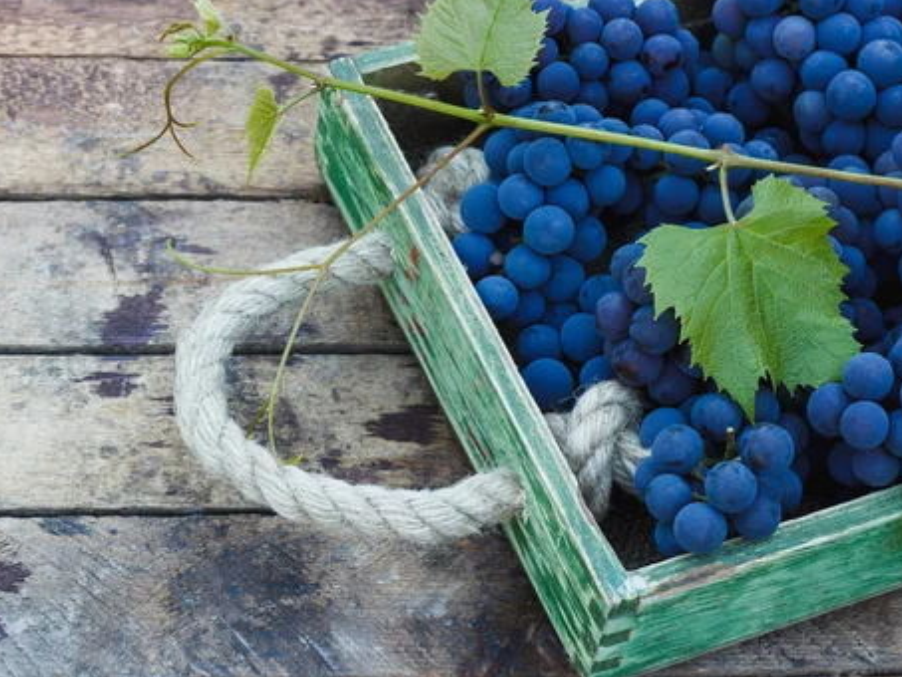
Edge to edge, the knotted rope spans 0.137 m.
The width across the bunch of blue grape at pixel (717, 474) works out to 0.056 m.
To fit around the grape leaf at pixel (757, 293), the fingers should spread 0.075 m.
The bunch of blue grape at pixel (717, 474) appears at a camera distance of 0.727 m.
